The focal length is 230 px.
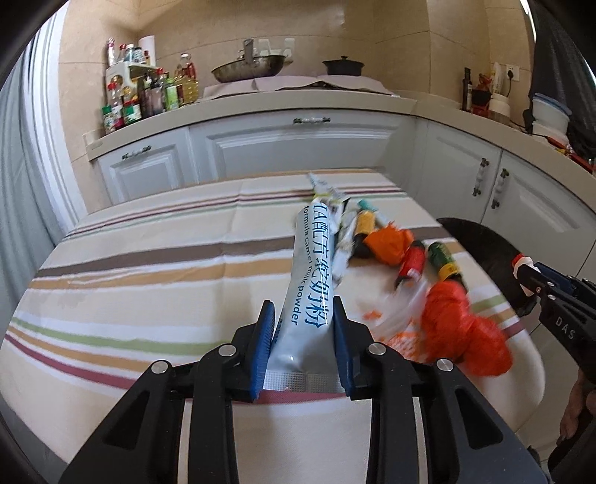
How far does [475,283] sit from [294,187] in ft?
1.04

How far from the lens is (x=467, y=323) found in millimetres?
120

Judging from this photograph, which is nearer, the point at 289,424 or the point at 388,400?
the point at 388,400

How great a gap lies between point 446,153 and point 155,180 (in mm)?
969

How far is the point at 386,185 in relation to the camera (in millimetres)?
396

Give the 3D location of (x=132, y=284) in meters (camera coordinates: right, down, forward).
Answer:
(-0.195, 0.040, 0.210)

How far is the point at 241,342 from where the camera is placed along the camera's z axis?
0.09m

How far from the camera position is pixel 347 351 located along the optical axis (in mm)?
80

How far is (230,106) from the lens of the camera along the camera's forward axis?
55.1cm

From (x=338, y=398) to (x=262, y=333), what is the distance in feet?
0.28

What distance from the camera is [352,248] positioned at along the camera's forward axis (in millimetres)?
237

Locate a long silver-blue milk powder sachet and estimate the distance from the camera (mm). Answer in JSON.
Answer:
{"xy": [311, 268], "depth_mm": 111}

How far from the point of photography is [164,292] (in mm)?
204

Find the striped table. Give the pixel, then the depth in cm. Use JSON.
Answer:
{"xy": [148, 260], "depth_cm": 24.4}

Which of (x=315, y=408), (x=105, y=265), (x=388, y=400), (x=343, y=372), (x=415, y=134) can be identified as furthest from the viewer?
(x=415, y=134)

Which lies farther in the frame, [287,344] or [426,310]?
[426,310]

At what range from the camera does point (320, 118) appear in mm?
628

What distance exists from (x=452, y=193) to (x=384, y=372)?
745 millimetres

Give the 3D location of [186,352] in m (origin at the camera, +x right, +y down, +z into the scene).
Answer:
(-0.091, 0.082, 0.153)
